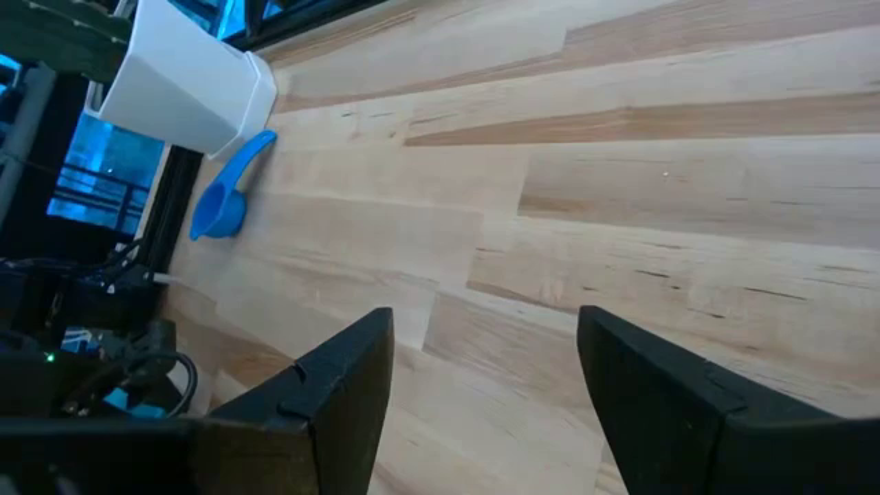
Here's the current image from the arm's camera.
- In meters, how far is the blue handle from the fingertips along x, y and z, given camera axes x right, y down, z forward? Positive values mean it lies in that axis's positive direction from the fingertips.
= -0.236, -0.098, 0.355
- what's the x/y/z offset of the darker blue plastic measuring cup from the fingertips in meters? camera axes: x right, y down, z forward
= -0.240, -0.063, 0.346
